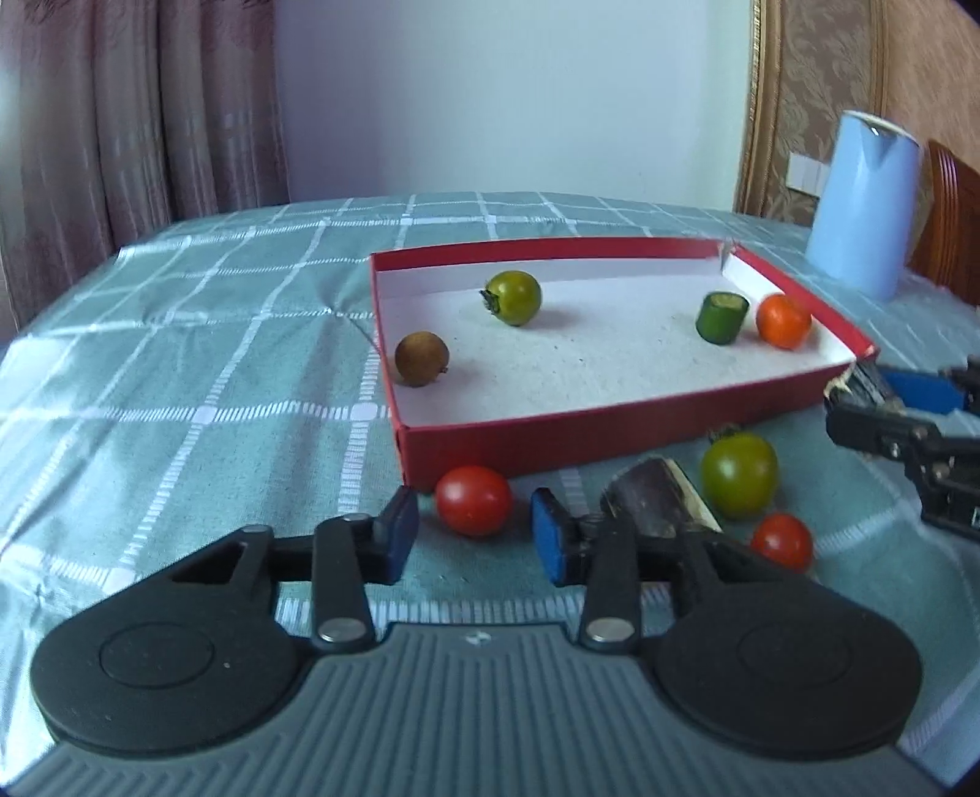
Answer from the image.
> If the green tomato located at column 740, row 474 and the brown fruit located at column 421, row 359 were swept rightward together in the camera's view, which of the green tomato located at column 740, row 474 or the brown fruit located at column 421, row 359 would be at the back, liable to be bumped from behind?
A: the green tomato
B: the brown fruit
B
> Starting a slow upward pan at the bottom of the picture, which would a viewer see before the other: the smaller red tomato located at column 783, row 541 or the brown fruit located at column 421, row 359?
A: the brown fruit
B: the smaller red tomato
B
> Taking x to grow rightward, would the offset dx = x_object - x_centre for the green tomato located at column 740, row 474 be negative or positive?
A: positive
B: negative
A
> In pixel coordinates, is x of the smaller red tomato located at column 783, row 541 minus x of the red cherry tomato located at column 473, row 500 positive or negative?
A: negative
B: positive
B
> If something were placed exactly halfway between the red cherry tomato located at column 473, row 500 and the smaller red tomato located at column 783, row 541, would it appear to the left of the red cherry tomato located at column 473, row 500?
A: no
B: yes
A
